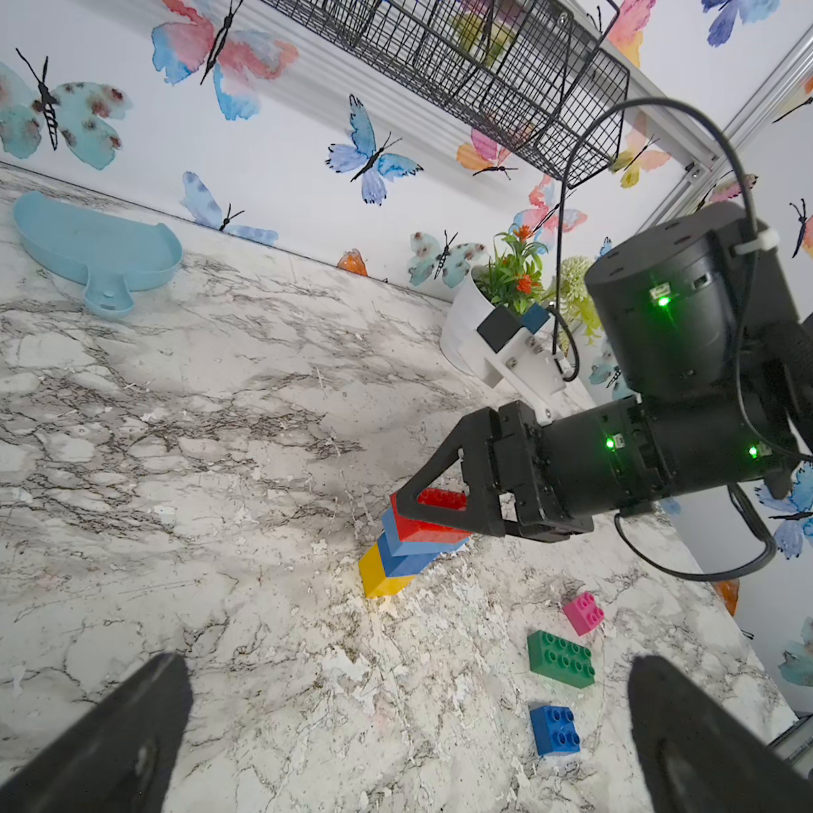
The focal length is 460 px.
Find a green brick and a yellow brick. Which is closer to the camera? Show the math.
Green brick: at (558, 658), depth ≈ 43.2 cm
Yellow brick: at (378, 585), depth ≈ 37.1 cm
Compare the depths: 37.1 < 43.2
Closer: yellow brick
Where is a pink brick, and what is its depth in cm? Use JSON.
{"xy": [585, 614], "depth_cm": 48.3}
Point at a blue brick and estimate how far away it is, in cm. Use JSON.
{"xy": [554, 718], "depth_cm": 38.6}
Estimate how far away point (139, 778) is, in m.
0.082
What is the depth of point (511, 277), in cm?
61.9
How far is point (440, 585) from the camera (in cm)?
43.9
